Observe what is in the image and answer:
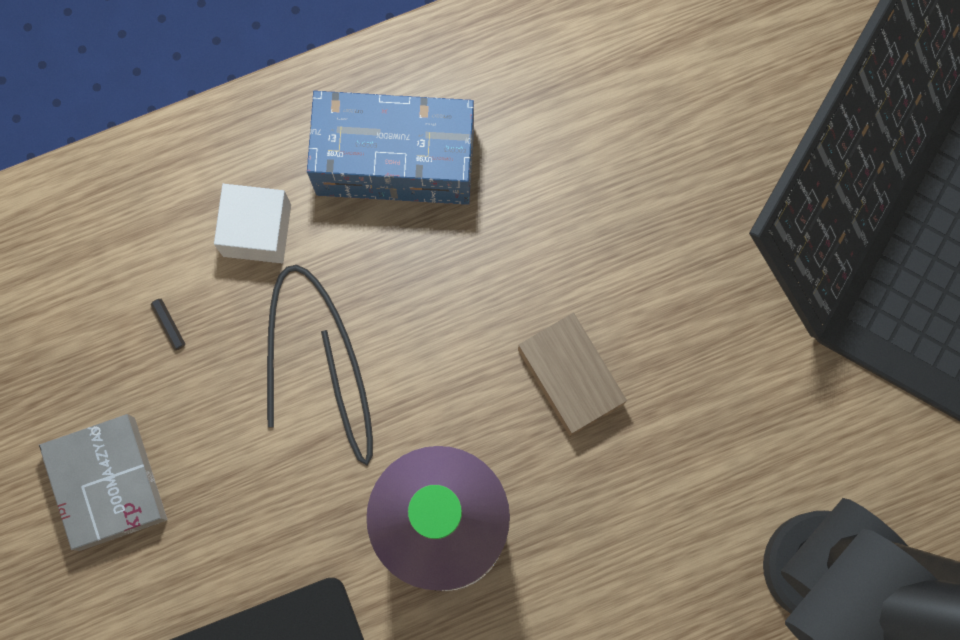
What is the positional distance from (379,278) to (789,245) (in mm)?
321

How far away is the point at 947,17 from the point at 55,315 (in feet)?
2.315

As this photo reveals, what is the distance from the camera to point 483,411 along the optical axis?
4.107ft

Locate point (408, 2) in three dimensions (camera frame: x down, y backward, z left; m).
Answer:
(-0.437, -2.268, 0.099)

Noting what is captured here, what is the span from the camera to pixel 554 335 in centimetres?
123.2

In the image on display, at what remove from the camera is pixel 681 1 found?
130.5 cm

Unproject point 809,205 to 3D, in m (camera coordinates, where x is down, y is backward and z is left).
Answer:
(-0.079, -1.133, -0.227)

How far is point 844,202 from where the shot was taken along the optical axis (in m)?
1.183

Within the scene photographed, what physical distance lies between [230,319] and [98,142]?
0.578 feet

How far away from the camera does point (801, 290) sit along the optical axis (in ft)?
3.878

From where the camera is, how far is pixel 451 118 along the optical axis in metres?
1.213

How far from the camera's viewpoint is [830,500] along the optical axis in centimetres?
124.1

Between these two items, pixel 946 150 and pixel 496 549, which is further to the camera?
pixel 946 150

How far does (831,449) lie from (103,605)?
1.836ft

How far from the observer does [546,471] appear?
1.244 meters

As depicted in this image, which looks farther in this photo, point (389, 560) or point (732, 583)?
point (732, 583)
